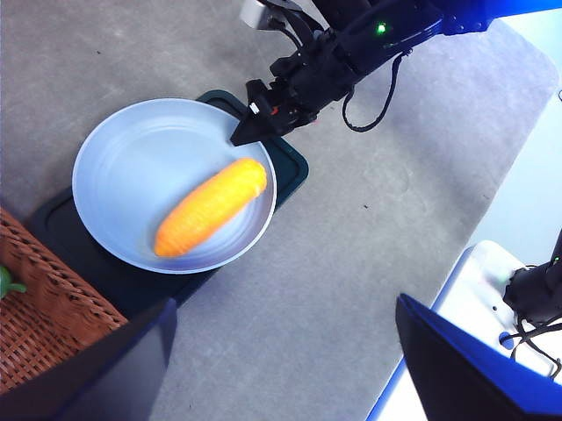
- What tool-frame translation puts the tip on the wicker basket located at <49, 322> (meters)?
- left by 0.207 m, then down by 0.141 m, then forward by 0.186 m
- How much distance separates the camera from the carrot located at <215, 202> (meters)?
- around 0.407 m
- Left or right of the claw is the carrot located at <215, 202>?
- left
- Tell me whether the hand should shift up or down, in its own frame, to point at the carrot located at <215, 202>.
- down
